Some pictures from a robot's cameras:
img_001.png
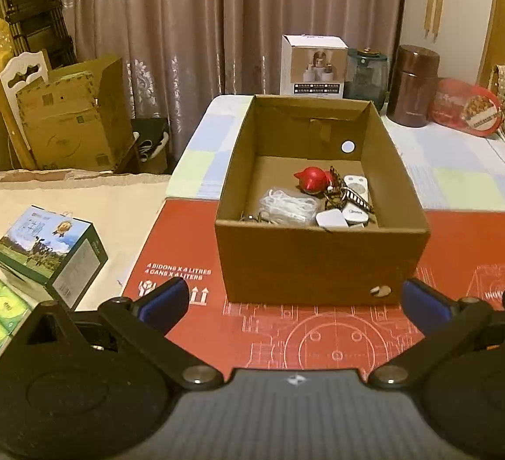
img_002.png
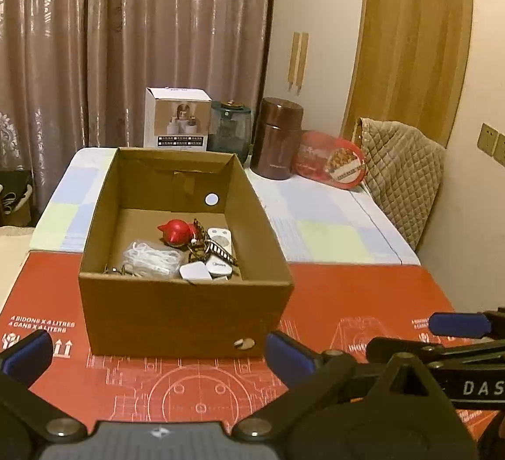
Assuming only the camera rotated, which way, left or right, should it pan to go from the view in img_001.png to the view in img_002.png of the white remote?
right
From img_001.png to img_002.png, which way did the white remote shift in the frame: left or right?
left
